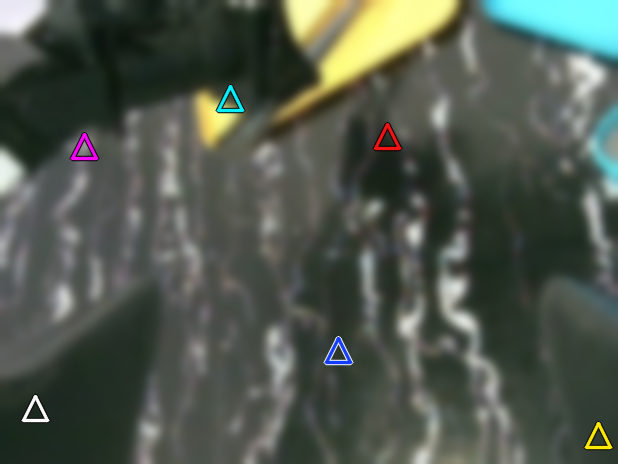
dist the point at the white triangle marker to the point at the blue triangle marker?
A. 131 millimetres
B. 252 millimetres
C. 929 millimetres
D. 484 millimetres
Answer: D
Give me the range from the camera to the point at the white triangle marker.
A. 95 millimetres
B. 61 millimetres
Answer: A
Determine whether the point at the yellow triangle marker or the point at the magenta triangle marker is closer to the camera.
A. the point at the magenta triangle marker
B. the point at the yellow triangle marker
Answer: B
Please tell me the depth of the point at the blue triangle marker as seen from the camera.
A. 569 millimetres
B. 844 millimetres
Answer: A
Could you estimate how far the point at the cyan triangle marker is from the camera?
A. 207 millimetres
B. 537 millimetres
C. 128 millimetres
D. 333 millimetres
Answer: B
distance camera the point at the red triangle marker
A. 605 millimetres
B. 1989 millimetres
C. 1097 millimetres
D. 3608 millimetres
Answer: A
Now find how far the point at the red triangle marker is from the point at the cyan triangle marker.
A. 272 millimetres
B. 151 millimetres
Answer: B
